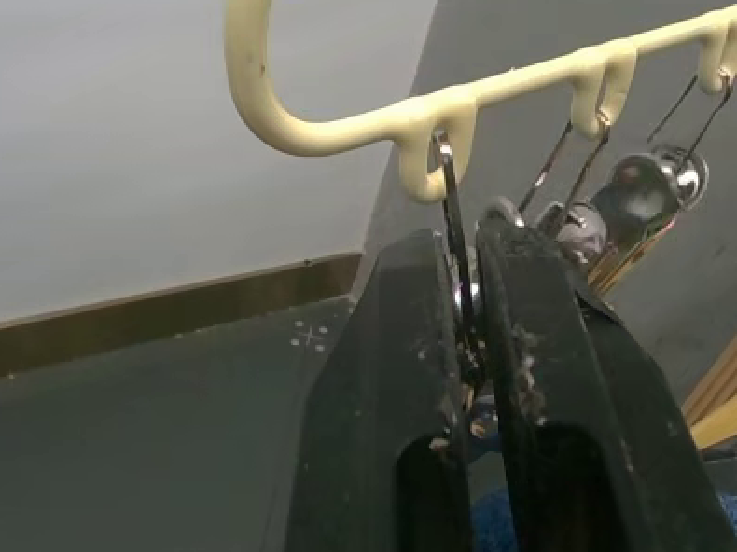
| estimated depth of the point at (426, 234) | 10.1 cm |
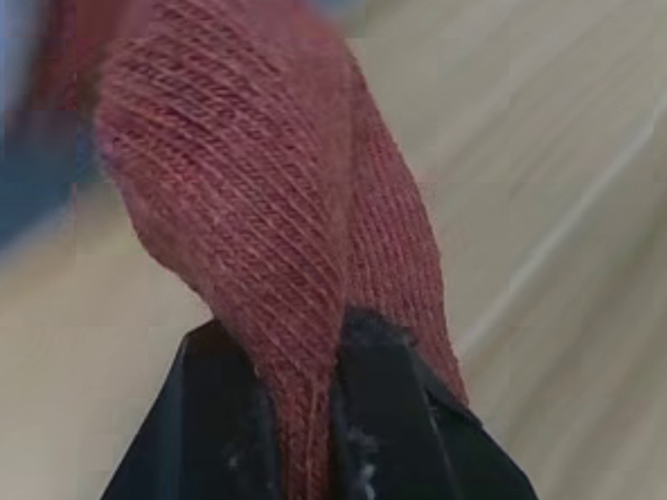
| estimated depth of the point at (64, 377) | 17.7 cm |
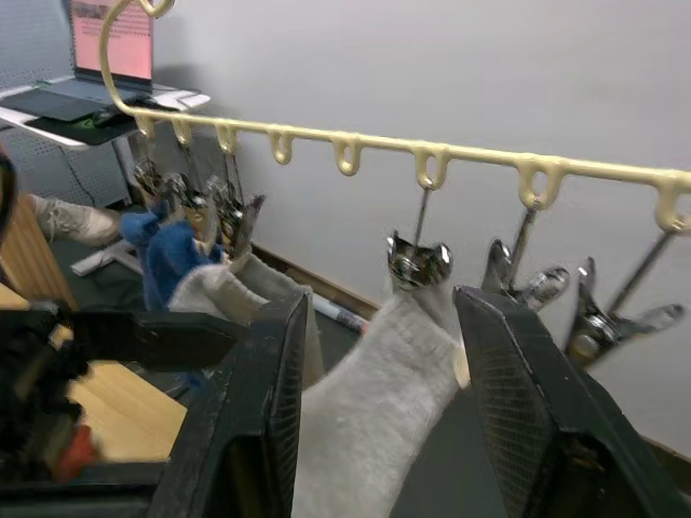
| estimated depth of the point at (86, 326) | 16.2 cm |
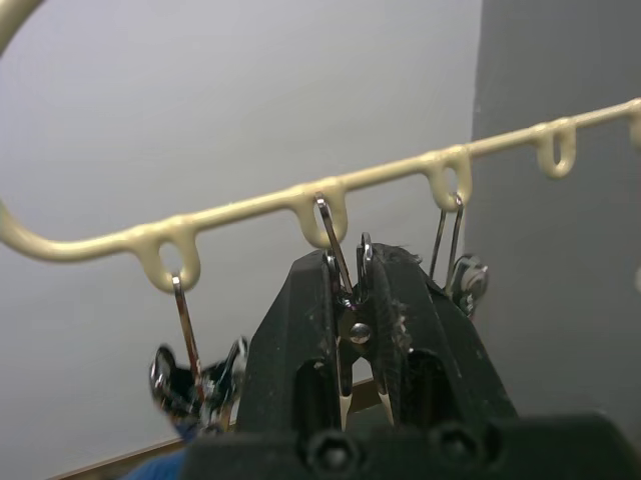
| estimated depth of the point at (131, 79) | 66.1 cm |
